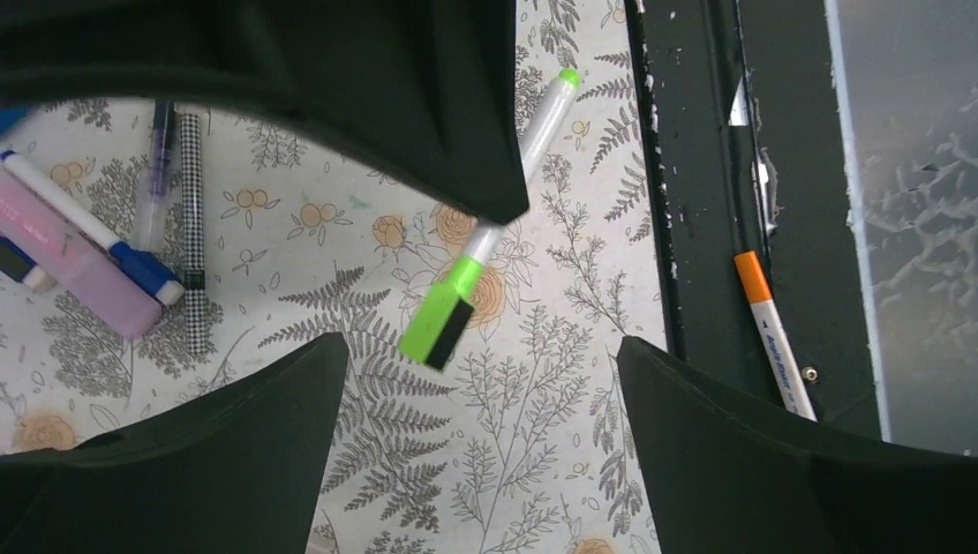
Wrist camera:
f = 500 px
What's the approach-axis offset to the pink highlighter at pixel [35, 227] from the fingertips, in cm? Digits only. 9.8
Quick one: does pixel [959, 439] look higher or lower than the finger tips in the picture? lower
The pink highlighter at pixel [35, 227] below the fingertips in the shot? no
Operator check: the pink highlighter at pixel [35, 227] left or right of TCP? left
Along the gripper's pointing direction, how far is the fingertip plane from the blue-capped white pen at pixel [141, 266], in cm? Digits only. 8.9
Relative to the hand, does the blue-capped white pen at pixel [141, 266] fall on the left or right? left
